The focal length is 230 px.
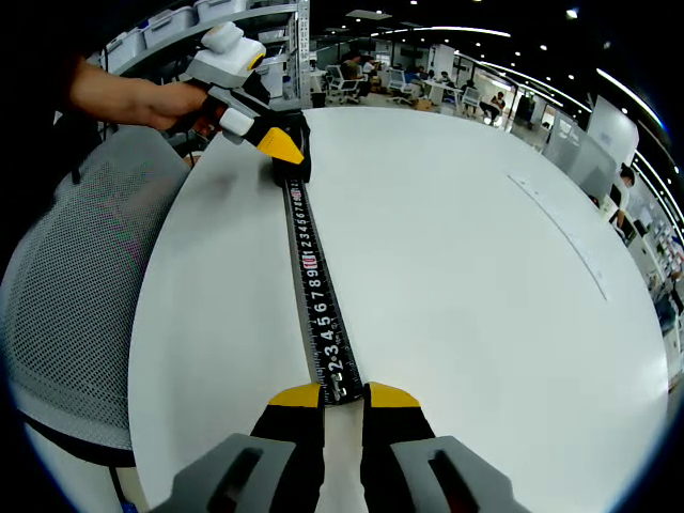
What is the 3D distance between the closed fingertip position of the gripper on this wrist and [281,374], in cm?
4.4

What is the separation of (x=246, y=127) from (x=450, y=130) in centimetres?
52.7

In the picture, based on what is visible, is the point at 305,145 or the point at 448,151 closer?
the point at 305,145

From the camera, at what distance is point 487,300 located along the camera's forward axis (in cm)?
16.4

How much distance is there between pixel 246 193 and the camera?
0.244 metres

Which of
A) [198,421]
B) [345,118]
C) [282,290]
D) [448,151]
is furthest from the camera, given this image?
[345,118]

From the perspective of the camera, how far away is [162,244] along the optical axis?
7.66 inches

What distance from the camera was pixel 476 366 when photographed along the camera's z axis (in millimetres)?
133

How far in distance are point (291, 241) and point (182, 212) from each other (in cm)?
17.3

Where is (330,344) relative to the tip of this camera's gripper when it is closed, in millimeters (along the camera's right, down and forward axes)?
(-12, -20, 1)

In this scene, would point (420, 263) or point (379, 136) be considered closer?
point (420, 263)

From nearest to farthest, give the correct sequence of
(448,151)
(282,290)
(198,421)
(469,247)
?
(198,421), (282,290), (469,247), (448,151)

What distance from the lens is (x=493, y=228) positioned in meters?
0.222

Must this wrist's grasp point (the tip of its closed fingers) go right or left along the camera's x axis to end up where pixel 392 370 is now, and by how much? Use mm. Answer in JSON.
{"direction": "right", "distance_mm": 27}

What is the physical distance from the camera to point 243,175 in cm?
27.3

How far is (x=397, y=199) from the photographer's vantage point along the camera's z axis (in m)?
0.239

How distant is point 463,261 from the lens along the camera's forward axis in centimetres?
18.9

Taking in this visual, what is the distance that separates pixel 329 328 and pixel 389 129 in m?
0.440

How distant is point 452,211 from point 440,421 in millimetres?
215

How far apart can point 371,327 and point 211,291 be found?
130 mm

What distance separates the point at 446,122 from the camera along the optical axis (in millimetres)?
523

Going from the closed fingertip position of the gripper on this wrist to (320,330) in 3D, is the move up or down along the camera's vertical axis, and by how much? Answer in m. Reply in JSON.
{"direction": "up", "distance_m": 0.026}

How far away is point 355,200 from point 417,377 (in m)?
0.182

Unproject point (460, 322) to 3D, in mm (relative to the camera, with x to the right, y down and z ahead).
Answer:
(88, 38, 153)

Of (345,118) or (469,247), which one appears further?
(345,118)

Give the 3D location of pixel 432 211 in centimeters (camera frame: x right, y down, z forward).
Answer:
(9.7, -6.8, 23.0)

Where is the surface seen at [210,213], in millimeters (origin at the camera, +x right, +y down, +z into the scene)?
(-156, -69, 224)
